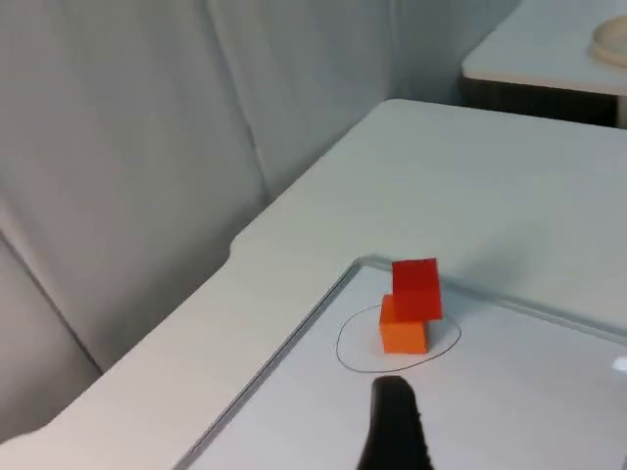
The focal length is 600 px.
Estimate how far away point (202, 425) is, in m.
0.685
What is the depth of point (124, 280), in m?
0.841
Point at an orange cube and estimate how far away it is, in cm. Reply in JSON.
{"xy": [404, 335], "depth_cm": 67.7}
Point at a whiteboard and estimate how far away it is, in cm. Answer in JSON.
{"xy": [523, 391], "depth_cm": 63.0}
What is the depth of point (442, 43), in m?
1.308
